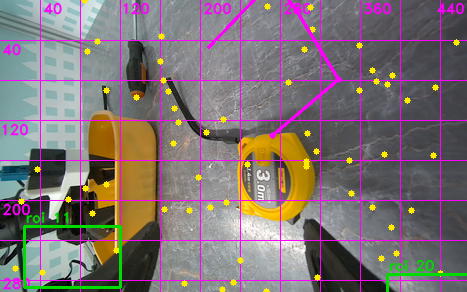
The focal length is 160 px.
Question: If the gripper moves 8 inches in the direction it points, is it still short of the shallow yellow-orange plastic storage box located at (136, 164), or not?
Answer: no

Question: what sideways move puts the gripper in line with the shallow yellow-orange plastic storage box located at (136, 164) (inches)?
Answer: 5.7 inches left

